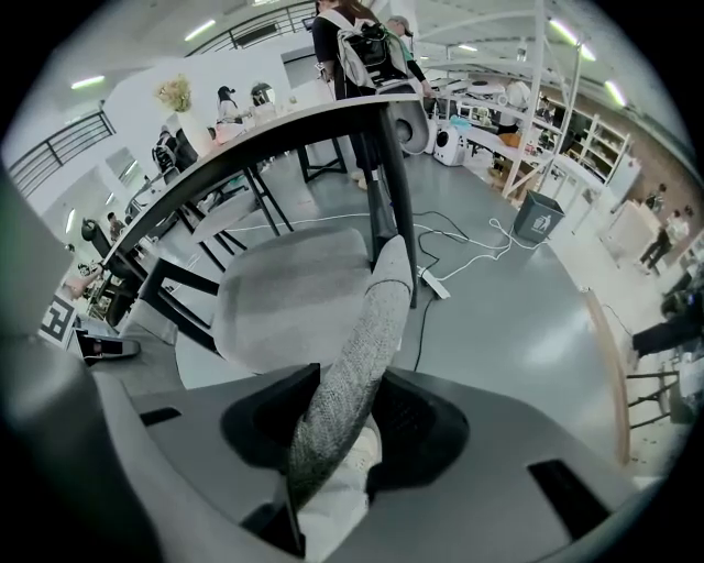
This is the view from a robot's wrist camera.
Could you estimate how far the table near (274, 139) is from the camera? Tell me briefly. The table near (274, 139) sits about 229 millimeters away.
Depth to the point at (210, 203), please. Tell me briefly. The camera is 1914 millimeters from the point at (210, 203).
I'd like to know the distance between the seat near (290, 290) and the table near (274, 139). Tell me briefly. Roughly 302 millimeters in a straight line.
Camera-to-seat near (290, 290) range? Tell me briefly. It's about 346 millimeters away.
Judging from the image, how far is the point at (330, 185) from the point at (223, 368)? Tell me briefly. Somewhere around 1724 millimeters.
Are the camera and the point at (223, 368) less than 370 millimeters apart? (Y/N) N
